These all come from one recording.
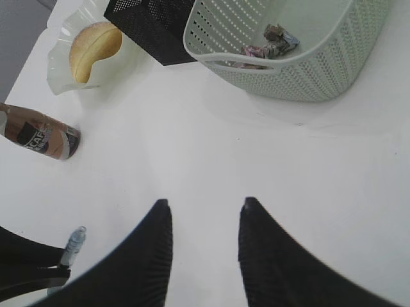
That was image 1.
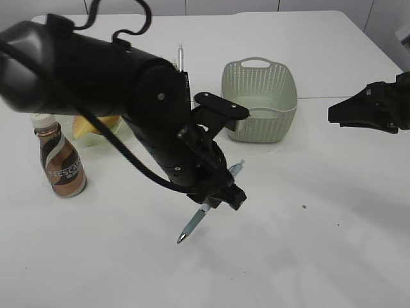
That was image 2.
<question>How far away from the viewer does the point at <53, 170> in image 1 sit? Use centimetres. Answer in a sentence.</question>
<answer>The point at <53, 170> in image 1 has a depth from the camera of 52.0 centimetres.</answer>
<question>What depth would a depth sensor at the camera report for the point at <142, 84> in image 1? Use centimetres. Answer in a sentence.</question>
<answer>The camera's distance to the point at <142, 84> in image 1 comes out to 47.1 centimetres.</answer>
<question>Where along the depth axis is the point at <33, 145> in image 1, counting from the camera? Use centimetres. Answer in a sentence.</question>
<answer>The estimated depth of the point at <33, 145> in image 1 from the camera is 46.1 centimetres.</answer>
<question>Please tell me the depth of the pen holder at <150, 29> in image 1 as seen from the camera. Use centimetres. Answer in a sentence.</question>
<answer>The camera's distance to the pen holder at <150, 29> in image 1 comes out to 37.2 centimetres.</answer>
